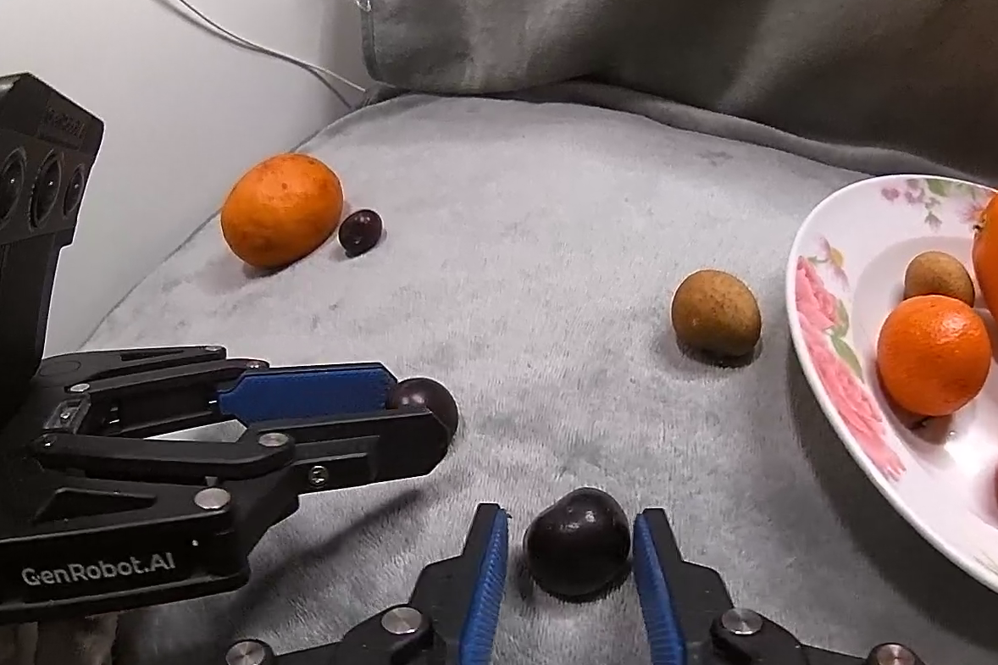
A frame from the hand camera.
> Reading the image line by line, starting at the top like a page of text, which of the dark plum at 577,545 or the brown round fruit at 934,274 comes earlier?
the brown round fruit
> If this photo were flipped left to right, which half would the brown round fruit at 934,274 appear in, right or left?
left
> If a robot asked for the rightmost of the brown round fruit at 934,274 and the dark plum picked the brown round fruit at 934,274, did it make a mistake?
no
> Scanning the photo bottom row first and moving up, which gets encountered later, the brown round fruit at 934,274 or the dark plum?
the brown round fruit
